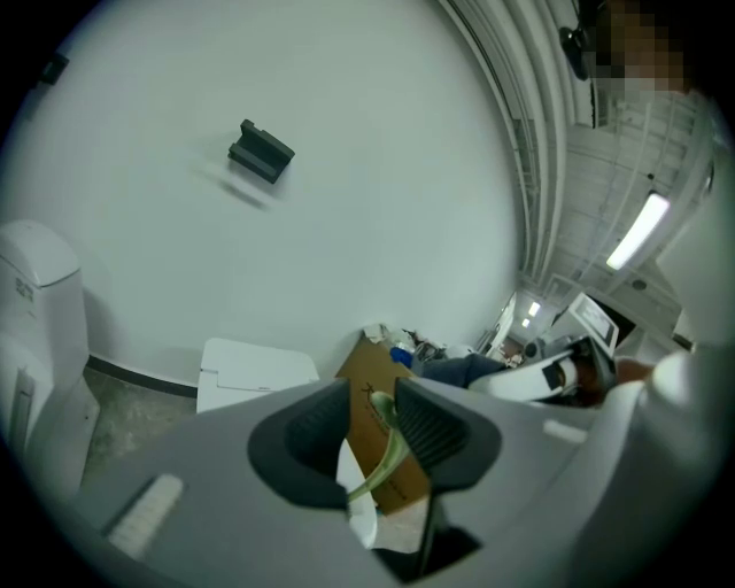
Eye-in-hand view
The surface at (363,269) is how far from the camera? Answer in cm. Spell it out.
seventy-nine centimetres
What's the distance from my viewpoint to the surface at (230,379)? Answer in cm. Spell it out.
thirty-eight centimetres
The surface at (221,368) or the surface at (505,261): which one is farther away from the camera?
the surface at (505,261)
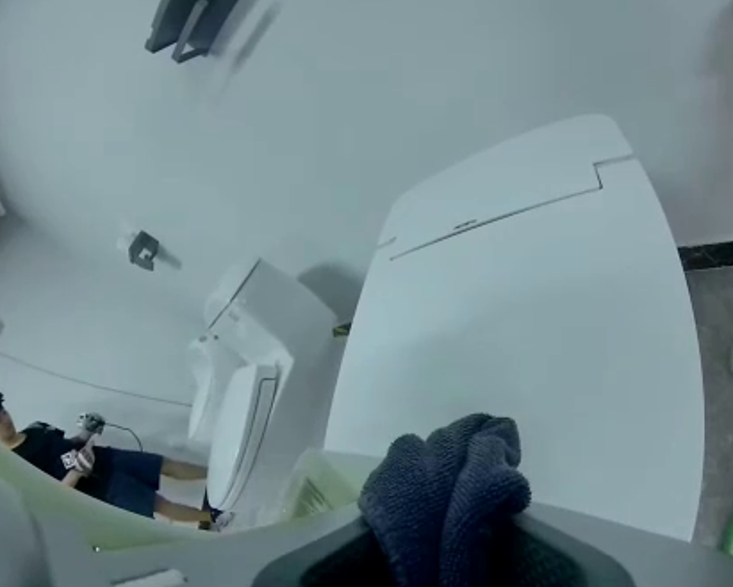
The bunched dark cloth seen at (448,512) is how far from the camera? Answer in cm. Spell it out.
six centimetres
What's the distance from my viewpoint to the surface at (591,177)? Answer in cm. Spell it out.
twenty-three centimetres
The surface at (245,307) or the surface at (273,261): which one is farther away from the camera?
the surface at (273,261)
